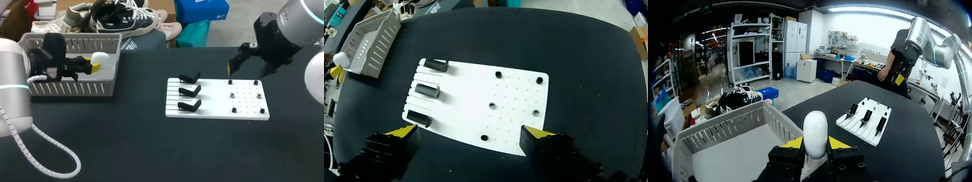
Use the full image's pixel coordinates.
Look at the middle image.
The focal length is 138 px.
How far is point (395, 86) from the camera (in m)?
0.343
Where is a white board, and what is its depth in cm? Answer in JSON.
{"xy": [480, 102], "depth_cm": 25.7}
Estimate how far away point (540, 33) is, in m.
0.283
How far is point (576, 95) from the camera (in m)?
0.213
